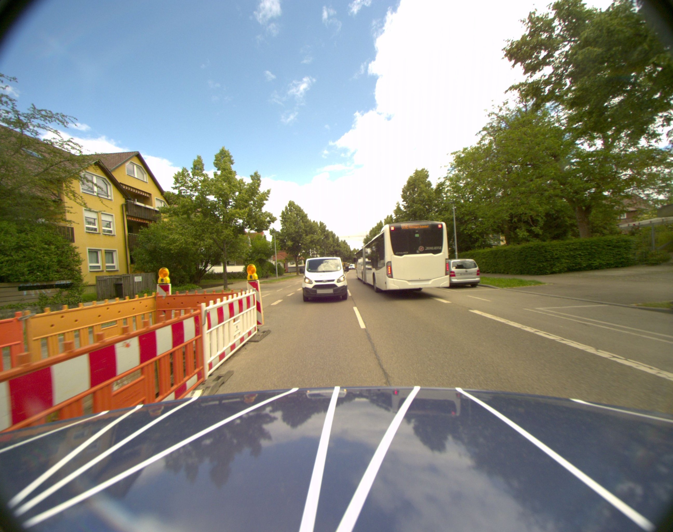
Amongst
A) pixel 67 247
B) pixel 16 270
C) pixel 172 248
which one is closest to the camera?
pixel 16 270

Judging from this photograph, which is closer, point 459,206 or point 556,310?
point 556,310

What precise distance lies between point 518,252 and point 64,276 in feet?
82.4

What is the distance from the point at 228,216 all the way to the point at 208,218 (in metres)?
3.24

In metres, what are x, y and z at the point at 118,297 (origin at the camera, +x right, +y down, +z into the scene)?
(-13.65, 1.79, 14.72)

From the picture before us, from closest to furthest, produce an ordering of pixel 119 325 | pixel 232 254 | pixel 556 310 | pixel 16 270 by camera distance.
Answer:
pixel 119 325 < pixel 556 310 < pixel 16 270 < pixel 232 254

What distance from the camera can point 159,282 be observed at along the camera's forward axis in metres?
16.3

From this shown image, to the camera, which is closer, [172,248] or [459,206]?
[172,248]

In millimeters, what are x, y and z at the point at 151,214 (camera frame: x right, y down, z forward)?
(-17146, -4922, 21718)

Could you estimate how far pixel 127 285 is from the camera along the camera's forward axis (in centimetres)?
1369

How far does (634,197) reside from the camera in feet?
48.3

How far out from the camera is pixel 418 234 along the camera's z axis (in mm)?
8319

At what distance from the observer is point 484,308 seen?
7.89 m

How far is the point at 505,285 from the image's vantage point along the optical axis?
12.4m

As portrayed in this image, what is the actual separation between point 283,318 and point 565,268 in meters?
18.0

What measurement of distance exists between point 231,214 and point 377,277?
30.6 ft

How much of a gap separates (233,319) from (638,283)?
16.1 metres

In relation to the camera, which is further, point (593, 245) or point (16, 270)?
point (593, 245)

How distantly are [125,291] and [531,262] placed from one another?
25.4 metres

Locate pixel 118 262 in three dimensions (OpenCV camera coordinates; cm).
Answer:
(-1726, -47, 1862)

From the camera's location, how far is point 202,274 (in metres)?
24.6

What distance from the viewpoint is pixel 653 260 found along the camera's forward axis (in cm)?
1369

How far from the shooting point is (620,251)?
14.5 metres
